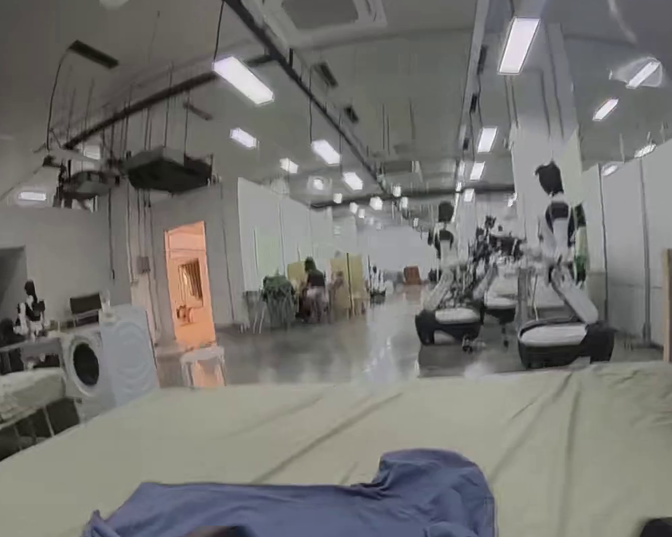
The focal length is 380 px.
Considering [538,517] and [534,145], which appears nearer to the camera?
[538,517]

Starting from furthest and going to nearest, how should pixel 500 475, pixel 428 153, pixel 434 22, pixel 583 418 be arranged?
pixel 428 153, pixel 434 22, pixel 583 418, pixel 500 475

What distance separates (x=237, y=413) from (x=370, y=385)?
41.1cm

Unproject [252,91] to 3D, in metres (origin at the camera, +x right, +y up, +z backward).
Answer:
(-1.236, 2.426, -4.976)

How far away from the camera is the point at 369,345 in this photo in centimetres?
470.7

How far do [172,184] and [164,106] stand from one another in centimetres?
217.5

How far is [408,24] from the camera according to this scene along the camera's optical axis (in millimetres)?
6145

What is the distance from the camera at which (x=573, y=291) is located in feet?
7.825

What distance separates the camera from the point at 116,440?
3.002ft

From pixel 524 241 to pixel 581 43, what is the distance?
644.8 cm

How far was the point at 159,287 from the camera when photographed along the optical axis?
8.346 m

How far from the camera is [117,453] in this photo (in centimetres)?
81.5

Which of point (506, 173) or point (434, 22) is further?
point (506, 173)

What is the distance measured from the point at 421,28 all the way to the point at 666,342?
712.7 cm

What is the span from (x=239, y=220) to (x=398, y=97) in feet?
14.461

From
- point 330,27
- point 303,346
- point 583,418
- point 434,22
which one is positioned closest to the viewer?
point 583,418

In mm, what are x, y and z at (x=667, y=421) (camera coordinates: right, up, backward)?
(646, -278, -505)

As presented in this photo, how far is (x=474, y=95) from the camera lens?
7.183 metres

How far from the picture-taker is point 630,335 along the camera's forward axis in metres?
3.039

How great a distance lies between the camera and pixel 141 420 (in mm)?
1074

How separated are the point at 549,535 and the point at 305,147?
951.3 cm

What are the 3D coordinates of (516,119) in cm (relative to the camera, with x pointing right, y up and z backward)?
(293.0, 276.2, -596.3)

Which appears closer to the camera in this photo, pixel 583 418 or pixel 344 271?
pixel 583 418
